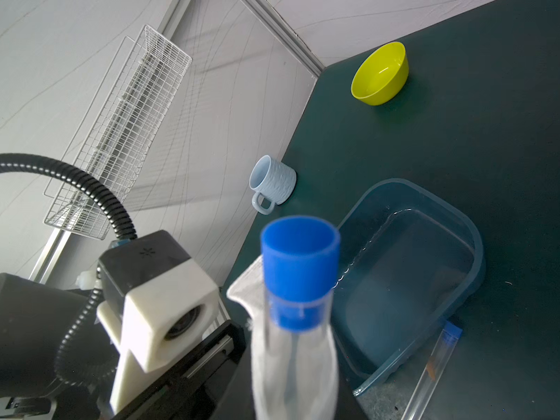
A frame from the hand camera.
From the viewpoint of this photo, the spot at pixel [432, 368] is 25.9cm away.
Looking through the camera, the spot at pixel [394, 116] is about 44.0cm away.
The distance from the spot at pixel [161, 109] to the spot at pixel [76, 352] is 53.6cm.
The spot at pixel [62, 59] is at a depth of 48.0cm.
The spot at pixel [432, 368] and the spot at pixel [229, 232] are 56.4cm apart.
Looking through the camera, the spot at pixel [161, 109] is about 55.9cm away.
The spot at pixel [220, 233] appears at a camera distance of 70.2cm.
